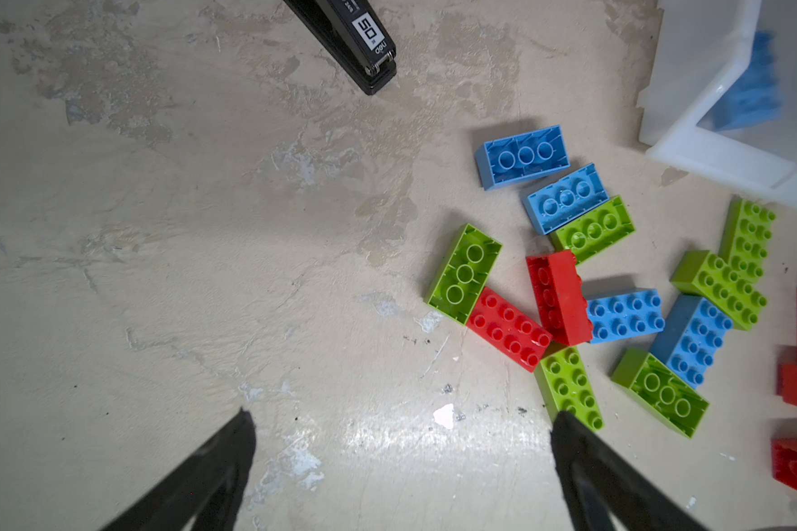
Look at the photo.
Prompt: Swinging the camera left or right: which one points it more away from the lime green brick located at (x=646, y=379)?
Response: left

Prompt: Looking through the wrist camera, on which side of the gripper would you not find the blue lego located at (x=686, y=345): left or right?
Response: left

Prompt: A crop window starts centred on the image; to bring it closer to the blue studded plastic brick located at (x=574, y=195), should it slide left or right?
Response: right

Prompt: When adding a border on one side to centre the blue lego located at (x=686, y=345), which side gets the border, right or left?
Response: right

